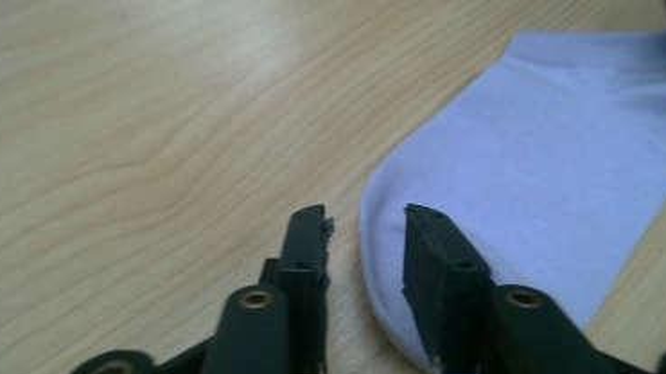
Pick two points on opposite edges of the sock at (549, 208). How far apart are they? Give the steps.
Physical size: about 8.7 cm
Endpoints: (452, 103), (614, 278)
Size in pixels = sqrt((614 - 452)^2 + (278 - 103)^2) = 238 px
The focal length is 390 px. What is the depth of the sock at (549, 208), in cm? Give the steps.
Depth = focal length * physical size / size in pixels = 390 * 8.7 / 238 = 14.3 cm
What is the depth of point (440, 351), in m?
0.08
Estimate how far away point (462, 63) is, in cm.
18.0
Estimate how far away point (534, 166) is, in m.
0.14
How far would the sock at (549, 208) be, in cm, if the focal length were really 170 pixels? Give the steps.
Depth = focal length * physical size / size in pixels = 170 * 8.7 / 238 = 6.2 cm
